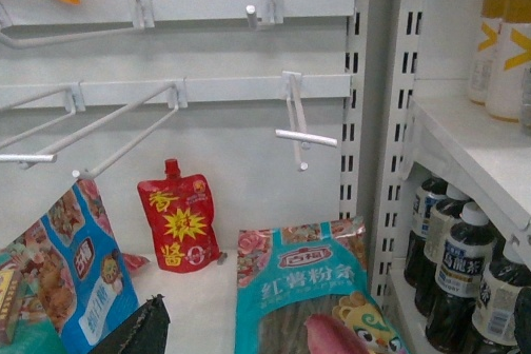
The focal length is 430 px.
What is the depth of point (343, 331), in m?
0.468
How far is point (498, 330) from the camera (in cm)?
44.1
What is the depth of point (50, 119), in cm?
57.4
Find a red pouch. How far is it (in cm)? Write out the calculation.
Location: (177, 202)
Edge pixels: (149, 223), (213, 206)
Apparent span = sqrt((213 - 149)^2 + (223 - 206)^2) = 66 px
Real span ≈ 9.4 cm
Distance = focal length * real span / apparent span = 430 * 9.4 / 66 = 61.2 cm
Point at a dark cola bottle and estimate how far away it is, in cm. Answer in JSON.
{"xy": [491, 353], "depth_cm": 45.9}
